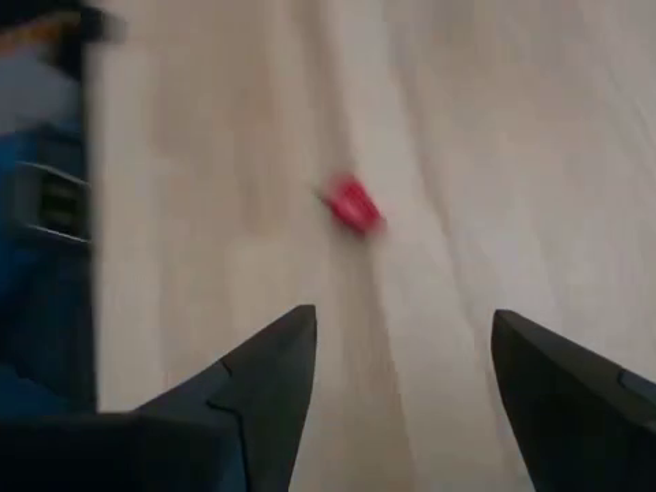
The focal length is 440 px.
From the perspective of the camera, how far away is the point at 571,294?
22.9cm

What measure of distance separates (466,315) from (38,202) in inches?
10.44

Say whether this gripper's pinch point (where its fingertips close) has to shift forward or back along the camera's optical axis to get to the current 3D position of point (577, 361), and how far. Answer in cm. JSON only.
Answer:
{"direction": "back", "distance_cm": 3.5}

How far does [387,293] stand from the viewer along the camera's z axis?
254mm

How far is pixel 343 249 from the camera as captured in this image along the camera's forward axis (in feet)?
0.876

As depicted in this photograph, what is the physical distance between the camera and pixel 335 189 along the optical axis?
0.833 feet

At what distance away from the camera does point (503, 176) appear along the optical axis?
0.828 feet

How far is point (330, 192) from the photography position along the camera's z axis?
277 mm

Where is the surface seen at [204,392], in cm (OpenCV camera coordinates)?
(-1.8, 2.1, 6.5)

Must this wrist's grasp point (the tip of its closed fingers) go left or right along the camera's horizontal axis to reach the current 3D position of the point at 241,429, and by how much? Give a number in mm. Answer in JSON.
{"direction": "left", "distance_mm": 31}

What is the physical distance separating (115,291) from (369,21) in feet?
0.812

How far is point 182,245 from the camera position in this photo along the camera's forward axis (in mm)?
295

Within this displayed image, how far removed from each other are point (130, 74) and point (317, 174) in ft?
0.560

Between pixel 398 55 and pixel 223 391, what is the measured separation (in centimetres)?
27.4

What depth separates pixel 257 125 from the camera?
302mm

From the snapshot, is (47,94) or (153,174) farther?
(47,94)

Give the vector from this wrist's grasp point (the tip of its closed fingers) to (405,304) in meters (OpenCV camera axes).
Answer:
(0.024, 0.014, 0.143)

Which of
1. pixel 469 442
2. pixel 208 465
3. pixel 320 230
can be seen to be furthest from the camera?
pixel 320 230

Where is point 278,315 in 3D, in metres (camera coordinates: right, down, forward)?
(-0.029, 0.041, 0.268)

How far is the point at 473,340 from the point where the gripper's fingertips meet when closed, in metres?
0.146

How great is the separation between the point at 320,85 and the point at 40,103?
221 mm

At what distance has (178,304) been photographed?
286mm

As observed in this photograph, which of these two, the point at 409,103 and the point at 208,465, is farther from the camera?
the point at 409,103

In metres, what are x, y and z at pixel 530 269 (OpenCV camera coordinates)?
(0.113, 0.013, 0.237)

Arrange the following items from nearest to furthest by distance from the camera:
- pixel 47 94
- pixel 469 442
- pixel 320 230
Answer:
1. pixel 469 442
2. pixel 320 230
3. pixel 47 94

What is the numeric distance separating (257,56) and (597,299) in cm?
26.9

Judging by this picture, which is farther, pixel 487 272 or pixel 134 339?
pixel 134 339
